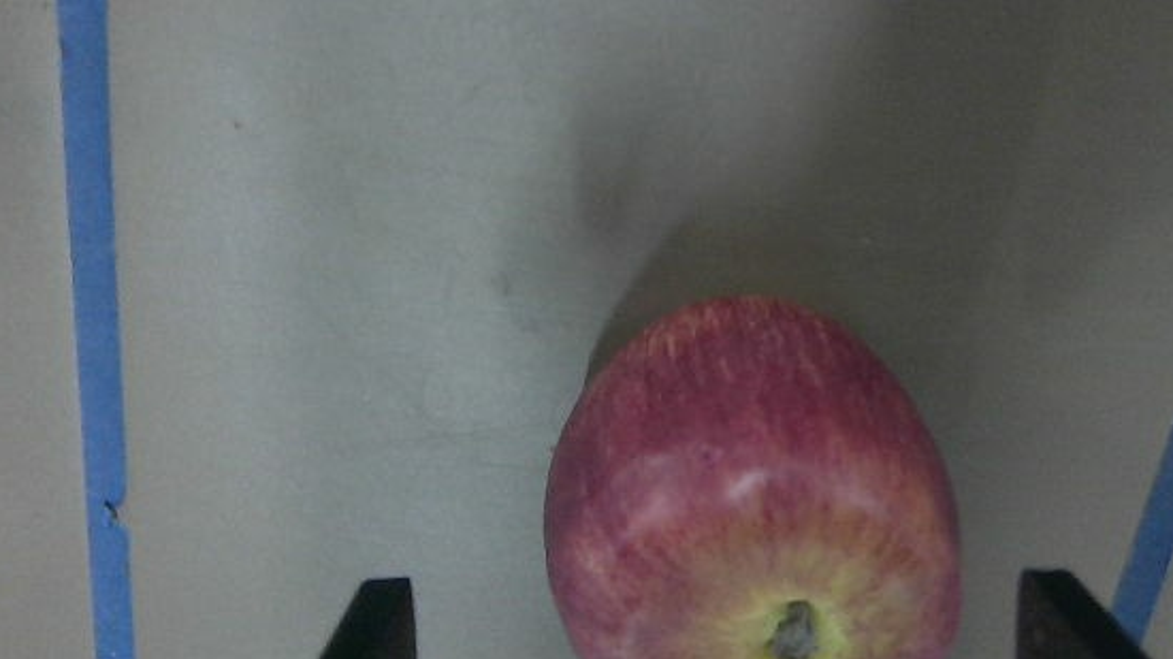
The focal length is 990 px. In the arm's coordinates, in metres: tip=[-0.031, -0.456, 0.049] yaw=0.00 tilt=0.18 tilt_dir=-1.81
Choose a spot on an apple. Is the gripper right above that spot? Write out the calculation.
Apple: at (753, 519)
Spot straight below the gripper: (709, 595)
Offset right in the image ≈ 0.007 m
Offset up in the image ≈ 0.016 m
Image right, in the arm's axes = (cos(yaw), sin(yaw)) = (cos(0.00), sin(0.00)) = (1.000, 0.000)
Image up, in the arm's axes = (-sin(yaw), cos(yaw)) = (0.000, 1.000)
Move = offset right · image right + offset up · image up = 0.007 · (1.000, 0.000) + 0.016 · (0.000, 1.000) = (0.007, 0.016) m
Target = tip + move = (-0.031, -0.456) + (0.007, 0.016) = (-0.024, -0.440) m
Distance to move = √(0.007² + 0.016²) = 0.017 m
Lined up (within 0.02 m)? 0.017 < 0.02, so yes
